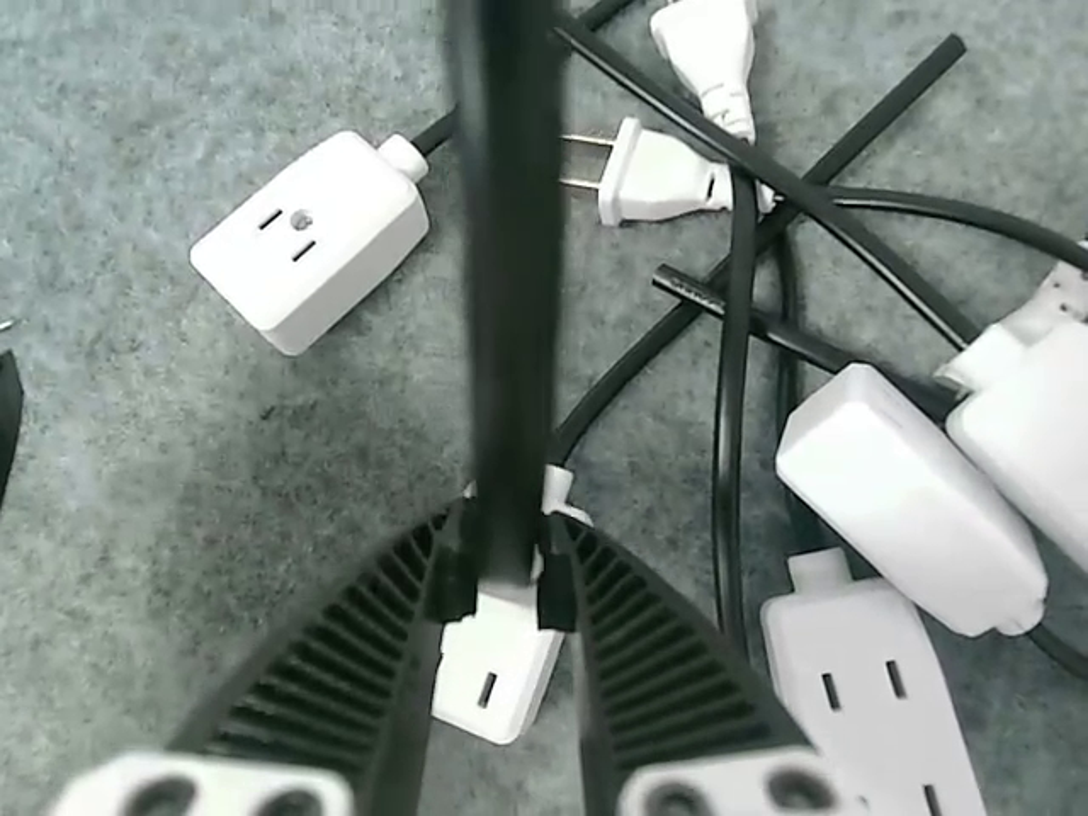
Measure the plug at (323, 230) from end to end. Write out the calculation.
Actual span ≈ 5.5 cm
Opposite edges: (237, 308), (415, 150)
Span in pixels = sqrt((415 - 237)^2 + (308 - 150)^2) = 238 px
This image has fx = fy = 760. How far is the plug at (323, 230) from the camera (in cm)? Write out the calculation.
Depth = focal length * actual span / span in pixels = 760 * 5.5 / 238 = 17.6 cm
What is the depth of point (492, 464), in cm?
10.9
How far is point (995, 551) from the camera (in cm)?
13.3
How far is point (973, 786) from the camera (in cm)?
13.6
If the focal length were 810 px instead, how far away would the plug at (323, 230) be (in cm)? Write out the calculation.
Depth = focal length * actual span / span in pixels = 810 * 5.5 / 238 = 18.7 cm
